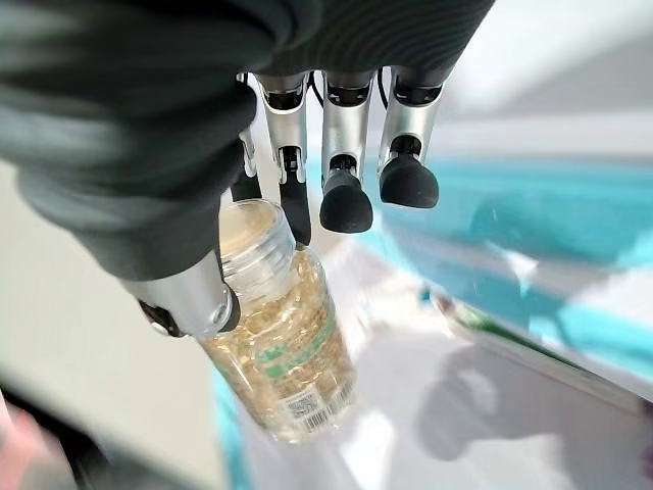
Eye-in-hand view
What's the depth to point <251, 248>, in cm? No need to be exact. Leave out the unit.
11

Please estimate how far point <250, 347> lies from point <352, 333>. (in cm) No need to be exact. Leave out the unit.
41

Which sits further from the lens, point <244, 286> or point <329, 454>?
point <329, 454>

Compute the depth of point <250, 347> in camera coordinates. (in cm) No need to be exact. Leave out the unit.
12

